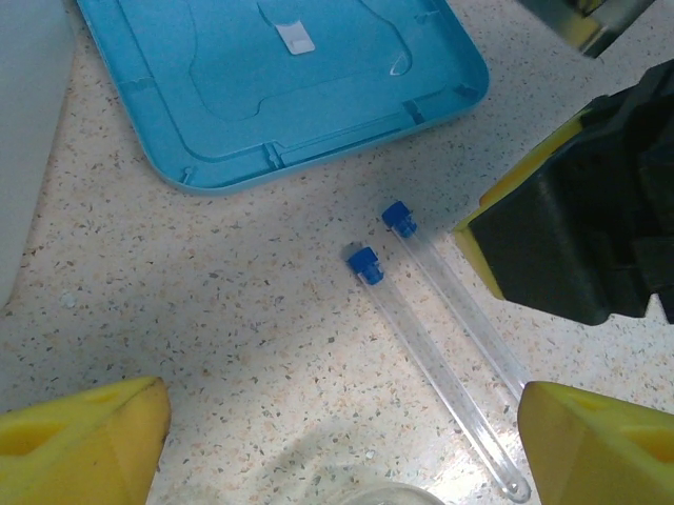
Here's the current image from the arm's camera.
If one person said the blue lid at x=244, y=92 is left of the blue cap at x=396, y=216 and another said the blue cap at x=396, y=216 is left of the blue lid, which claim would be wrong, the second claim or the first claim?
the second claim
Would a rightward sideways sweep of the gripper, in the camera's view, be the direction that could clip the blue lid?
no
